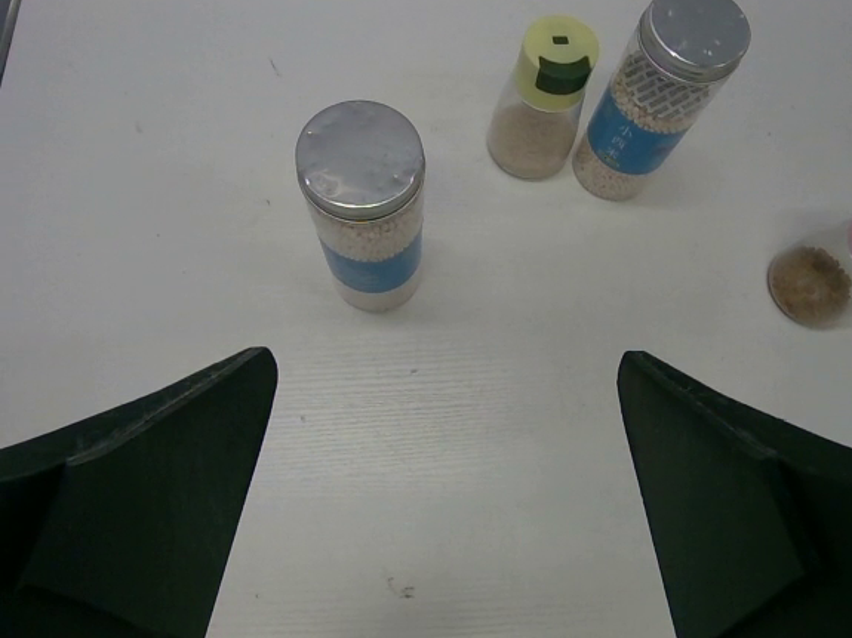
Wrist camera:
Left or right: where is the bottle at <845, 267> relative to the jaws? Right.
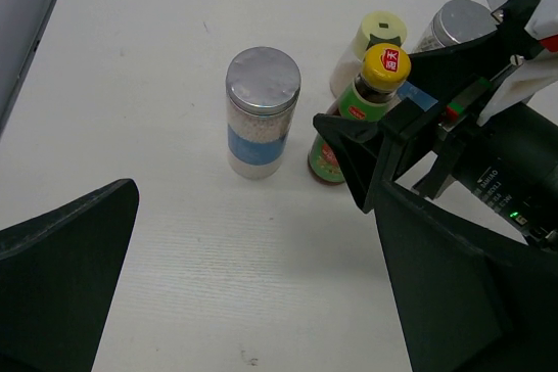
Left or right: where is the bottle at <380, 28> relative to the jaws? Right.
